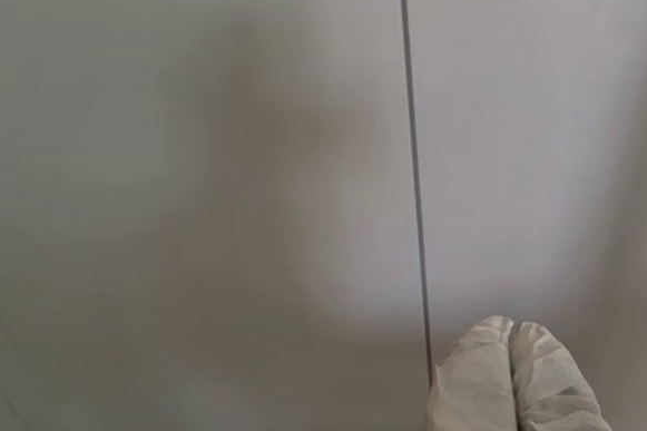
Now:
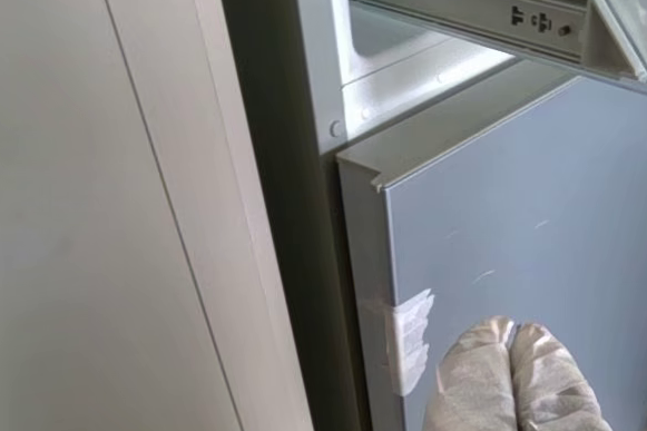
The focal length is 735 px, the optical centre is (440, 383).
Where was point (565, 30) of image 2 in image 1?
out of view
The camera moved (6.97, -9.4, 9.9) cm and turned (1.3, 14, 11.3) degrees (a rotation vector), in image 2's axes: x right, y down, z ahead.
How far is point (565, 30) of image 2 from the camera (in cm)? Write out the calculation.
Match in image 1: out of view, so can't triangulate
Estimated depth ≈ 39.6 cm
